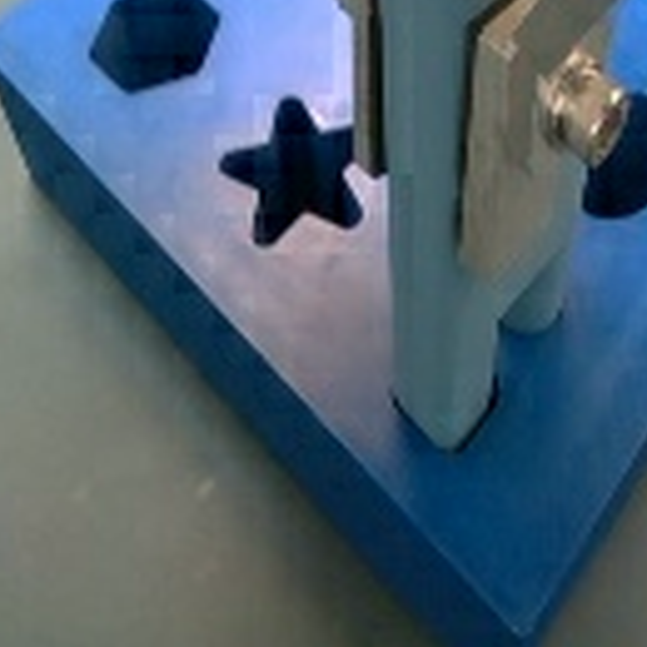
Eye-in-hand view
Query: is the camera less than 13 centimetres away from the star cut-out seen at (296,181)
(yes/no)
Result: No.
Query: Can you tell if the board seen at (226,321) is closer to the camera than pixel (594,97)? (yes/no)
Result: No.
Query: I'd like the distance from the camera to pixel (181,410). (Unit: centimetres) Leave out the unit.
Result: 26.0
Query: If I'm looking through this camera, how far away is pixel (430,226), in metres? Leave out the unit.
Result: 0.145
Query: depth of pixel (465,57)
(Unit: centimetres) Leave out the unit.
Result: 11.9
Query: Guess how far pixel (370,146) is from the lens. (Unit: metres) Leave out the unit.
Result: 0.148
